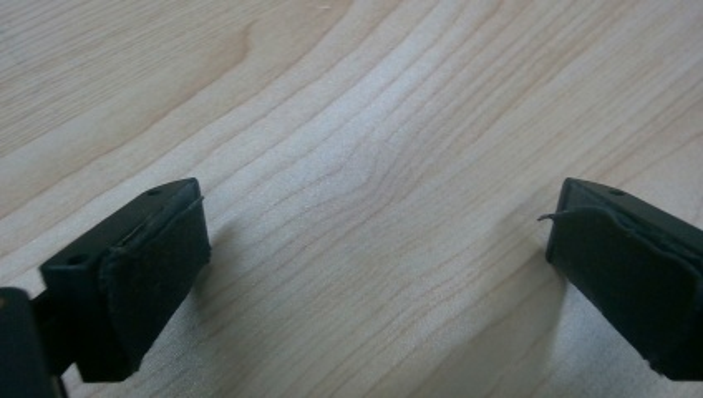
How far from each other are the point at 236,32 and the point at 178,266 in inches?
3.74

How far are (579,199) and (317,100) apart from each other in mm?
82

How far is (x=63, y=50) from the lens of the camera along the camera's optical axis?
0.418 feet

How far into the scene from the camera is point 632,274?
62 millimetres

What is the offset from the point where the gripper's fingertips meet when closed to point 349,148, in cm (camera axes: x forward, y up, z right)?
(0.2, 1.8, -1.1)

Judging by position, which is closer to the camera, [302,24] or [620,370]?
[620,370]

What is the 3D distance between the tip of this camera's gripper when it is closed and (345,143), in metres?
0.023

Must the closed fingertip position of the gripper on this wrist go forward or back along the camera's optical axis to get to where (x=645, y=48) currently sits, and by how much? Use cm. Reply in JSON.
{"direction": "forward", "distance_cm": 2.0}

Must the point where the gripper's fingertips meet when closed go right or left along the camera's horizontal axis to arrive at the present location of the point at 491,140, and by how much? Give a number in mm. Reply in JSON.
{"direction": "right", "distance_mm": 35}

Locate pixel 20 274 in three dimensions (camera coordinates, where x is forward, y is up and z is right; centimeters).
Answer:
(9.7, -2.0, -9.0)

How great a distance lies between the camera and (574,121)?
11.9cm

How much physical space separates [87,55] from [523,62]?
0.511ft

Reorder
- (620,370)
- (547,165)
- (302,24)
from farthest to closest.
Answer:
(302,24) > (547,165) > (620,370)

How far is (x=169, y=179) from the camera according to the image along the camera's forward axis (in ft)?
0.358

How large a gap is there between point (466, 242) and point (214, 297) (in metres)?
0.071

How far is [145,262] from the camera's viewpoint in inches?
2.54

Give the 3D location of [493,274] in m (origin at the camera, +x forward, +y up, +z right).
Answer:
(0.099, -0.021, 0.039)

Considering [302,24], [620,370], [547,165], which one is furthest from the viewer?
[302,24]

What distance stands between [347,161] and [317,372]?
60 mm

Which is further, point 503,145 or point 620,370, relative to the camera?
point 503,145

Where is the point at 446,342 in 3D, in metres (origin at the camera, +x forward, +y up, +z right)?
(0.092, -0.037, 0.024)

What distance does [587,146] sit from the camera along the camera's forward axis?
0.377 feet

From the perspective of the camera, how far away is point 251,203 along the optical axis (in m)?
0.106

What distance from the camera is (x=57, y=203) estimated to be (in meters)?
0.105

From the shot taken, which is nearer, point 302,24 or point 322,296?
point 322,296

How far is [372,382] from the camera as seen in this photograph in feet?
0.289

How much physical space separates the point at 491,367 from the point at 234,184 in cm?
8.6
